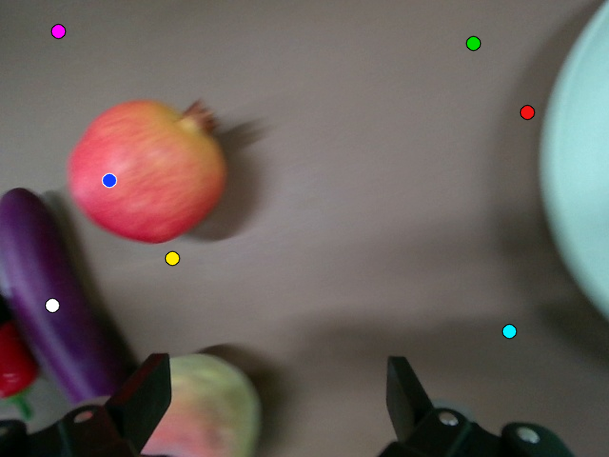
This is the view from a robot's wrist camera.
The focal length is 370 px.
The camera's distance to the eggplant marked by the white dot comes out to 9 inches.
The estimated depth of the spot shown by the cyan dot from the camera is 8 inches.
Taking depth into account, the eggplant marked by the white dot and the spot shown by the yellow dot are 3 inches apart.
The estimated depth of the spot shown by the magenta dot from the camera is 11 inches.
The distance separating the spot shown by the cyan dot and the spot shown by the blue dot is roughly 9 inches.
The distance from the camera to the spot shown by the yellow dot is 10 inches.
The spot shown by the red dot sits 8 inches from the camera.
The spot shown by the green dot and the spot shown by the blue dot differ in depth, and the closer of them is the spot shown by the blue dot.
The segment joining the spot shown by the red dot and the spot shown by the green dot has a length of 2 inches.
